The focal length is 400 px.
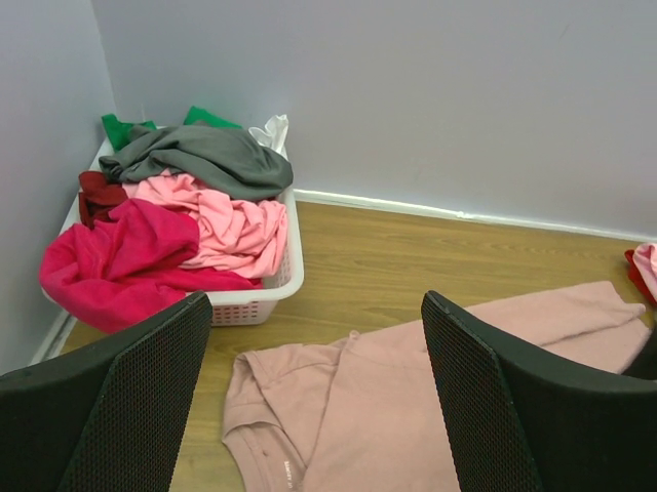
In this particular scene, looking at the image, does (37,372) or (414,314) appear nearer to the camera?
(37,372)

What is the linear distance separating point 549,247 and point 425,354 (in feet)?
1.250

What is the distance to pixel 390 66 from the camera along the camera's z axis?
594mm

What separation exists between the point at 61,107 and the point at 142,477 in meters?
0.538

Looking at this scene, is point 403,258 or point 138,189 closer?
point 138,189

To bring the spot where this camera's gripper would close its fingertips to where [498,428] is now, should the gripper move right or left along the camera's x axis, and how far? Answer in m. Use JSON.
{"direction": "right", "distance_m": 0.041}

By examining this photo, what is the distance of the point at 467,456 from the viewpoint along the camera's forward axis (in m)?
0.103

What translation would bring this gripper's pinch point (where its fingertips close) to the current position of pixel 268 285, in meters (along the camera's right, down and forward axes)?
(-0.078, 0.028, 0.390)

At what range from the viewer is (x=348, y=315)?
0.554 metres

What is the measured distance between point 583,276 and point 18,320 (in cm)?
82.5

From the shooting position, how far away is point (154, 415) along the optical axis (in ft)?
0.338

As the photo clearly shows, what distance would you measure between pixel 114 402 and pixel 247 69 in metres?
0.602

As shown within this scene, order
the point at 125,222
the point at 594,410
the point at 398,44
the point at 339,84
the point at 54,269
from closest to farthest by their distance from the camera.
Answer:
the point at 594,410 → the point at 54,269 → the point at 125,222 → the point at 398,44 → the point at 339,84

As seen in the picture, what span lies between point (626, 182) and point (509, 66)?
1.162 feet

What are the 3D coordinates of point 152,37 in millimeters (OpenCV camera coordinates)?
(-255, -305, 567)

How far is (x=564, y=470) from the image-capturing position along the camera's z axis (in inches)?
2.45

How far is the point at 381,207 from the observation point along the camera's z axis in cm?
75.1

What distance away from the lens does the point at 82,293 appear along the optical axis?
0.354 meters

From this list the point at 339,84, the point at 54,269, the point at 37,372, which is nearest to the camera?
the point at 37,372

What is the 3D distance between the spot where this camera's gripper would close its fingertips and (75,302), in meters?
0.298

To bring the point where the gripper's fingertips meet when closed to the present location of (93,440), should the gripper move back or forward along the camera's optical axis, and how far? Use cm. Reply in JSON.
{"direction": "back", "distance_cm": 7.1}

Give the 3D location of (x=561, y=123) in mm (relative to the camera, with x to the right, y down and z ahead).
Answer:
(380, -211, 659)

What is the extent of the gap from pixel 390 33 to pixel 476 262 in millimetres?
381

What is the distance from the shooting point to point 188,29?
55.9 centimetres

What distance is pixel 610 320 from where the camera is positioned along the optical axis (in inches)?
24.22

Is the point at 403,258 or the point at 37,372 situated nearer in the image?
the point at 37,372

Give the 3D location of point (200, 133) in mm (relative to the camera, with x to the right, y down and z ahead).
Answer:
(-175, -157, 537)
